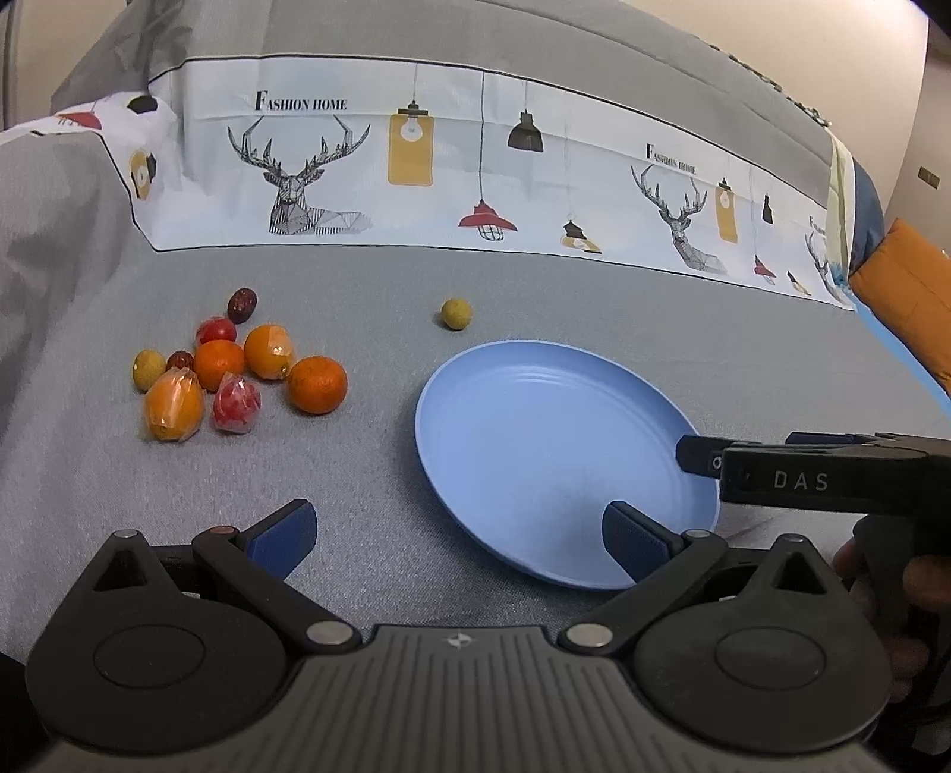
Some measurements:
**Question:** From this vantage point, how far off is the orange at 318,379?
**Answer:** 26.0cm

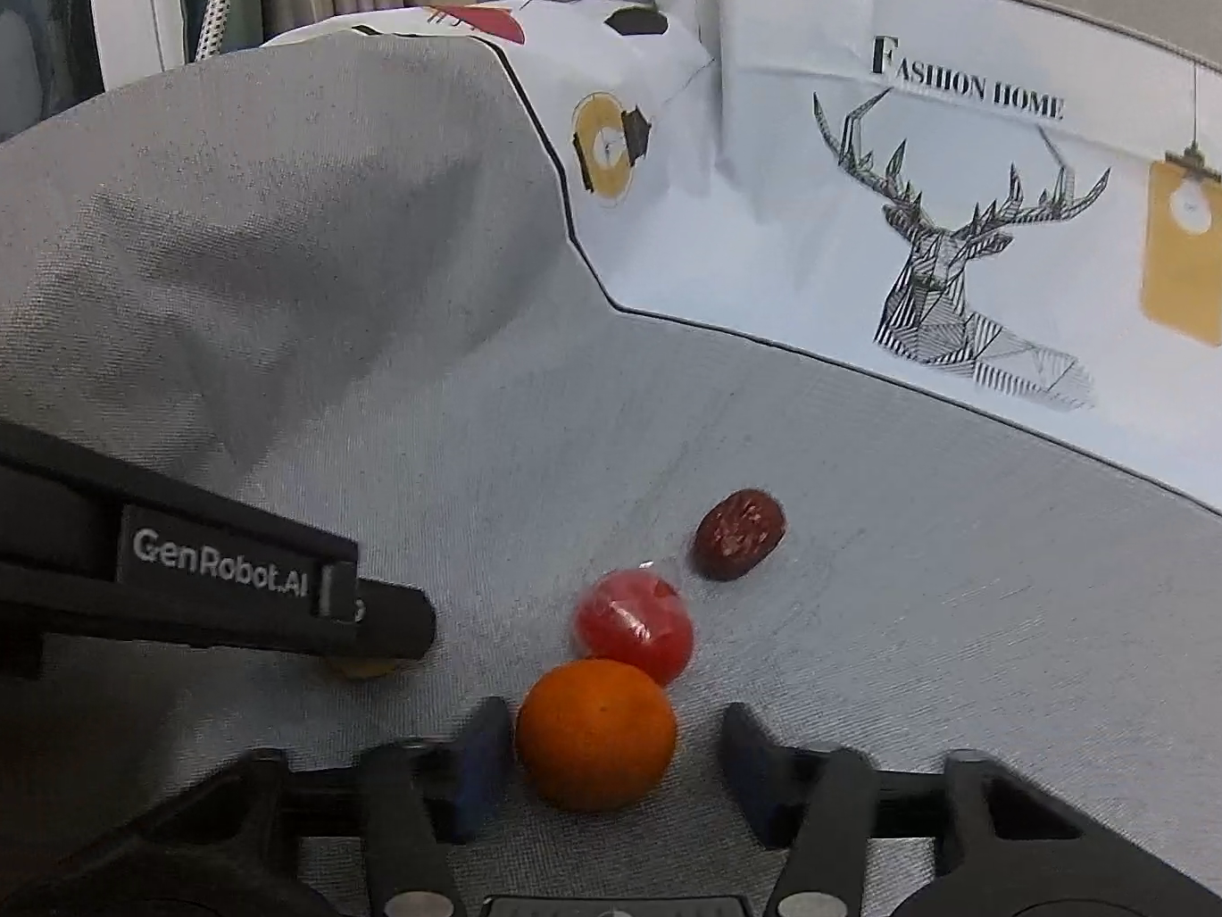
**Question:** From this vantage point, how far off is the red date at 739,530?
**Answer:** 20.2cm

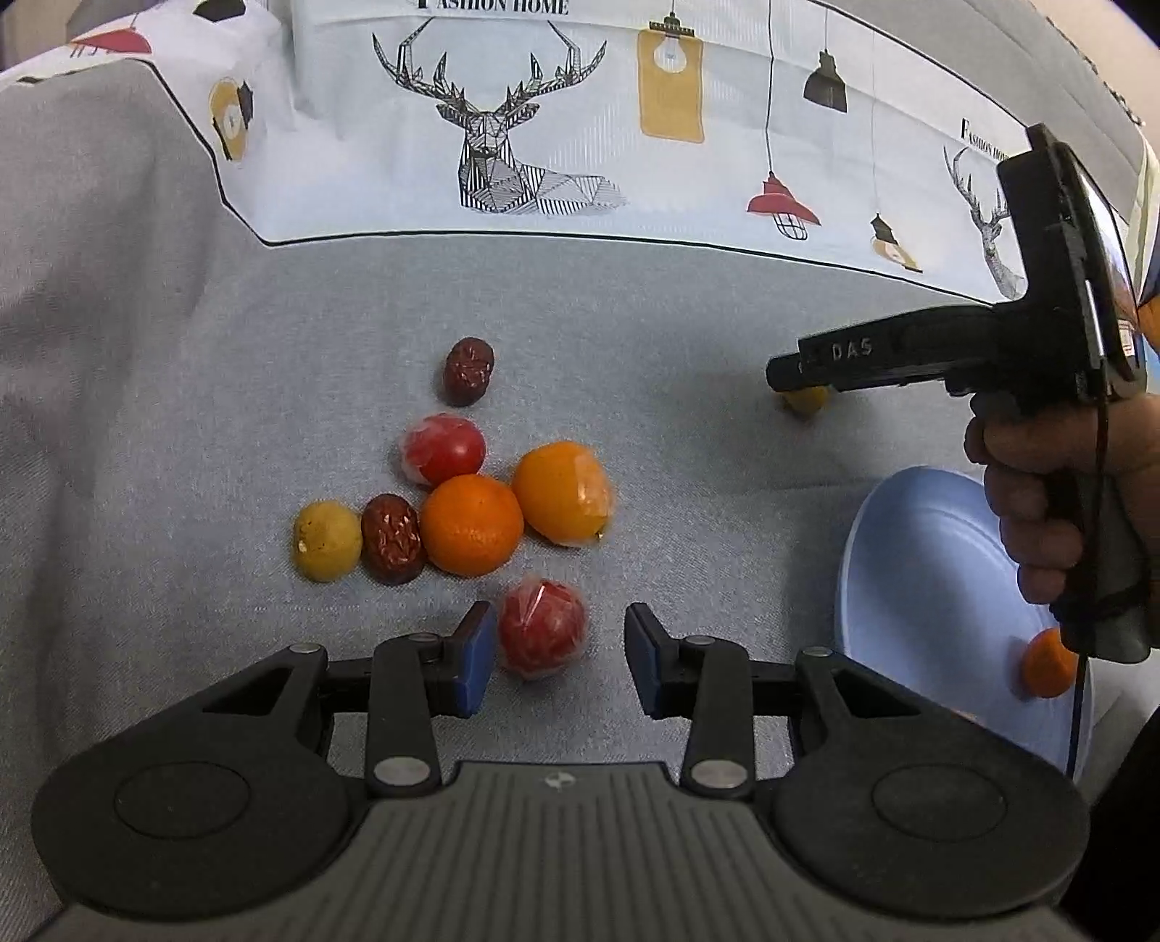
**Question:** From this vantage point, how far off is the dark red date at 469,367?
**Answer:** 23.3cm

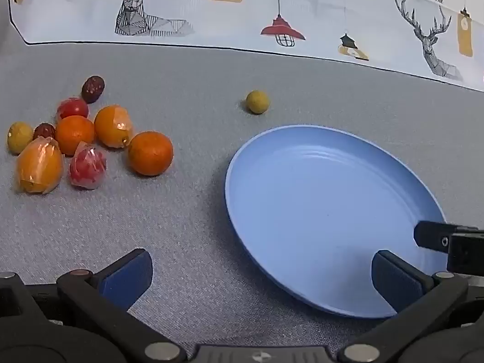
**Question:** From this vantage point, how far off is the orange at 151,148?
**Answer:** 26.0cm

